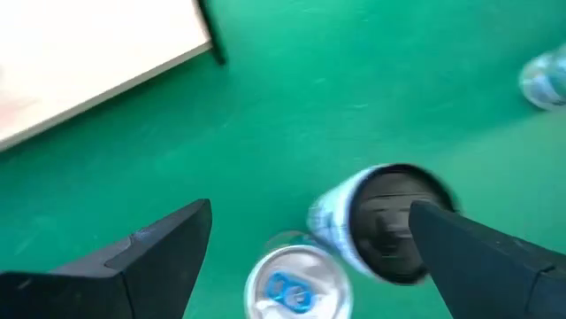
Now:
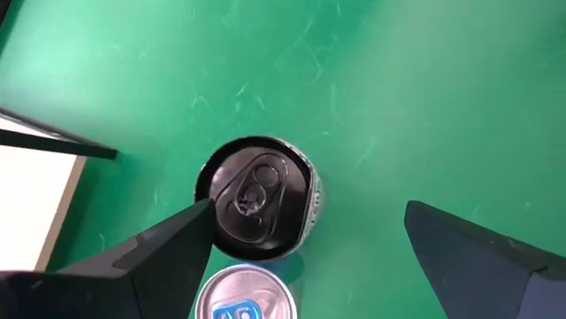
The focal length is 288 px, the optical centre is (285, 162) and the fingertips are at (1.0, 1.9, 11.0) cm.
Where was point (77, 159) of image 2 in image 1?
[202, 45]
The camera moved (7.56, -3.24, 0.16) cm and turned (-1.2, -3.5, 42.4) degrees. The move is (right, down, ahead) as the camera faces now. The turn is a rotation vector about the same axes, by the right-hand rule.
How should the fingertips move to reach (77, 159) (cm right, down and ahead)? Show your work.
Same point in image 1: (202, 45)
Lens distortion: small
Without the rotation = (202, 45) rotated by (1.2, 3.5, -42.4) degrees = (161, 120)
Disparity in x = 161 − 77 = 84 px
Pixels from centre = 161 − 285 = -124 px
Depth = (focal length × move right − pixels from centre × move ahead) ÷ disparity = (288 × 7.56 − (-124) × 0.16) ÷ 84 = (2177.28 − (-19.84)) ÷ 84 = 2197.12 ÷ 84 = 26.2 cm
Right of the camera ≈ -19.2 cm
Down from the camera ≈ -0.3 cm
From the fingertips = (right, down, depth) − fingertips = (-19.2, -0.3, 26.2) − (1.0, 1.9, 11.0) = (-20.2, -2.2, 15.2) cm
Between the fingers? no
